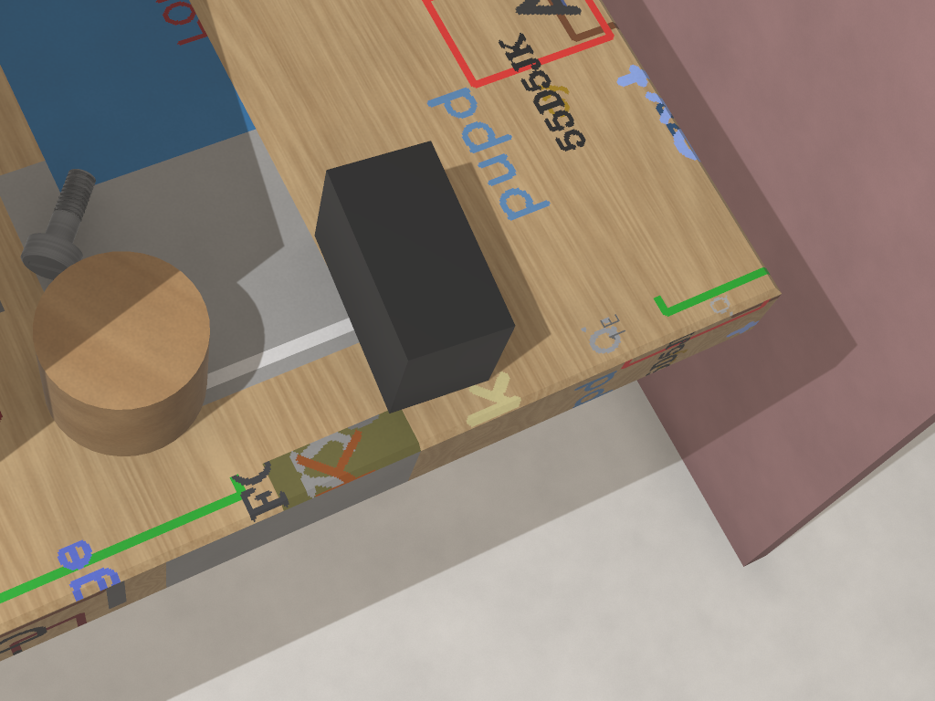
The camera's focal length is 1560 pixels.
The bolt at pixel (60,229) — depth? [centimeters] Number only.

41.8

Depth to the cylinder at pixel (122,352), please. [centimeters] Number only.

38.3

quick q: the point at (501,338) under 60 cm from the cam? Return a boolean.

true

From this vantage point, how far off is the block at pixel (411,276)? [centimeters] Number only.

40.1

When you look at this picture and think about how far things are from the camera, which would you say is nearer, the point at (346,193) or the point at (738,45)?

point at (346,193)

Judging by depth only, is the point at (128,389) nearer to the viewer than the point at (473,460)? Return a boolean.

true

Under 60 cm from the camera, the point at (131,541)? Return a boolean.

true

